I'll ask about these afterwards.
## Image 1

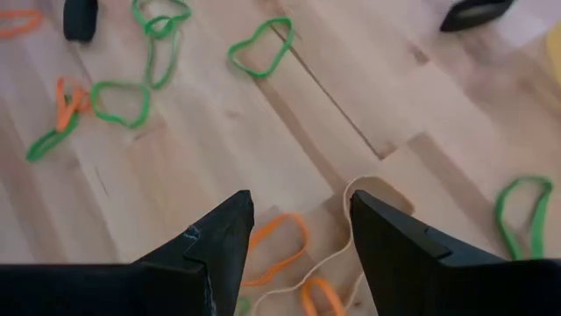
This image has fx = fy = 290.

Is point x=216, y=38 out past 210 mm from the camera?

yes

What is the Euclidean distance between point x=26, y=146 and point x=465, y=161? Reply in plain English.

Close to 399 mm.

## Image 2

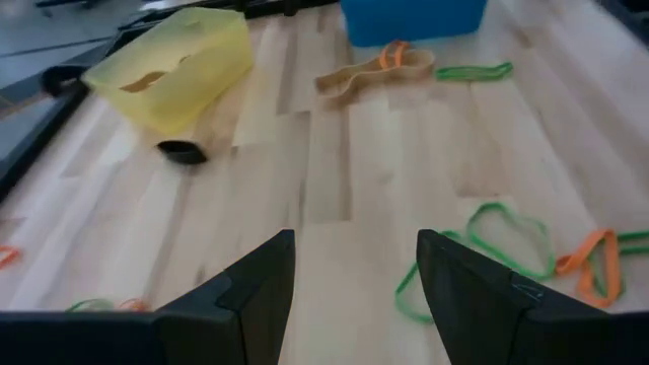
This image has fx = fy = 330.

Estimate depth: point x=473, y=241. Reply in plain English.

246 mm, roughly.

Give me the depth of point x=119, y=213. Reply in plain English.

I'd say 335 mm.

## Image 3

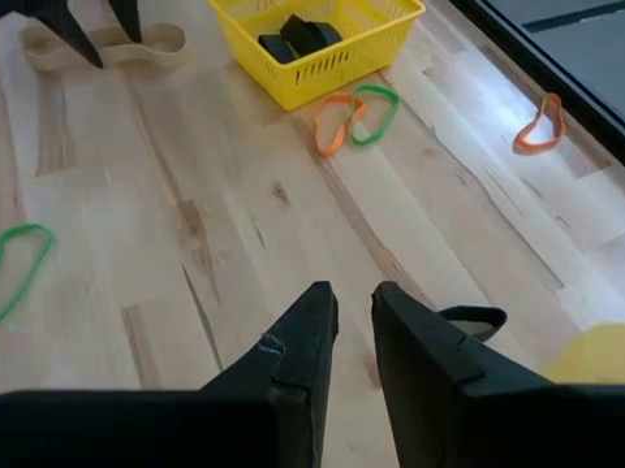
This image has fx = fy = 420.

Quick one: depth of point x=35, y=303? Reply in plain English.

About 267 mm from the camera.

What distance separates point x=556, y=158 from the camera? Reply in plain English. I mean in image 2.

Its depth is about 279 mm.

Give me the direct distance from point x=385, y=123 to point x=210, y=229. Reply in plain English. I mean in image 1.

Estimated: 196 mm.

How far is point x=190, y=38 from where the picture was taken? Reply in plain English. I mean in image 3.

409 mm, roughly.

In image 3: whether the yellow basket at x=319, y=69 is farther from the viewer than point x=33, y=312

yes

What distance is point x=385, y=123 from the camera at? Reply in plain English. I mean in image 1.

Looks like 232 mm.

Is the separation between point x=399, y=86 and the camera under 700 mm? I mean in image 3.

yes

